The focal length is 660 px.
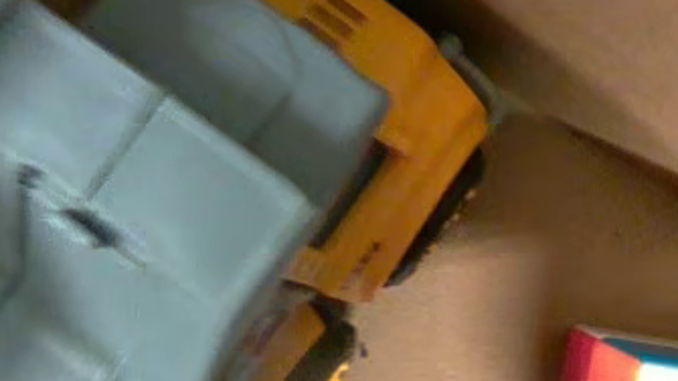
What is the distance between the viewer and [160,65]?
8.4 cm

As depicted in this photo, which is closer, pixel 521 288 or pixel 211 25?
pixel 211 25

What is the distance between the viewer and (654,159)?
4.95 inches

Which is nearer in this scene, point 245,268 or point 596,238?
point 245,268

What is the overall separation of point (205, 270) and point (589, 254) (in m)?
0.10

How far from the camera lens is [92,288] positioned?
8.3 centimetres

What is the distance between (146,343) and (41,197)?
0.068ft

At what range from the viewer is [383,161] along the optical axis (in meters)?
0.10

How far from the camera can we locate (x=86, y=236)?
7.9 centimetres

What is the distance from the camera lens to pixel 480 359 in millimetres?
143

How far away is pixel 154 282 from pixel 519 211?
0.301ft

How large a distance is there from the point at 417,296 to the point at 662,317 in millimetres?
55

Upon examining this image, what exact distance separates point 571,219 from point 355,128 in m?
0.08

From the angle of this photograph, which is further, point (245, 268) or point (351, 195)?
point (351, 195)

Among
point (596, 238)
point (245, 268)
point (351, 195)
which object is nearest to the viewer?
point (245, 268)

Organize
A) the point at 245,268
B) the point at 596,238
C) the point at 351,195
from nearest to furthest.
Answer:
1. the point at 245,268
2. the point at 351,195
3. the point at 596,238

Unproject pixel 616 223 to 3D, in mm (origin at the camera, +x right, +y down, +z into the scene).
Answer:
(63, 7, 141)

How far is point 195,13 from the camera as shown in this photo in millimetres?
86

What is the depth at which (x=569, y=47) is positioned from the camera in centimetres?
10.3

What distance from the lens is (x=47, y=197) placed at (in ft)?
0.26

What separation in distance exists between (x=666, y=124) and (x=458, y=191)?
0.04 meters

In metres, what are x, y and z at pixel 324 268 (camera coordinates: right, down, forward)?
(-0.002, 0.012, 0.098)

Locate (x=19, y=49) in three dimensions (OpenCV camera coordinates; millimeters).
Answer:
(-35, -15, 78)
